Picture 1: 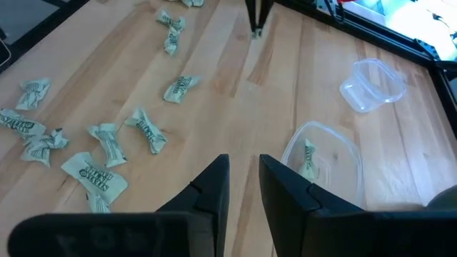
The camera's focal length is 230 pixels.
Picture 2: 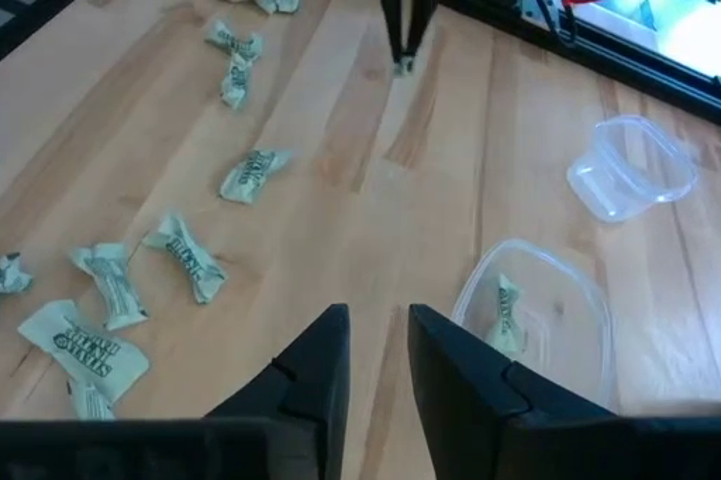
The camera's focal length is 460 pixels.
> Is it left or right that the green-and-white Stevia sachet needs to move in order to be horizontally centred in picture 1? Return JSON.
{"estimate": "right"}
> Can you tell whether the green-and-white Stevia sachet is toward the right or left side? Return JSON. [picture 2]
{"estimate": "left"}
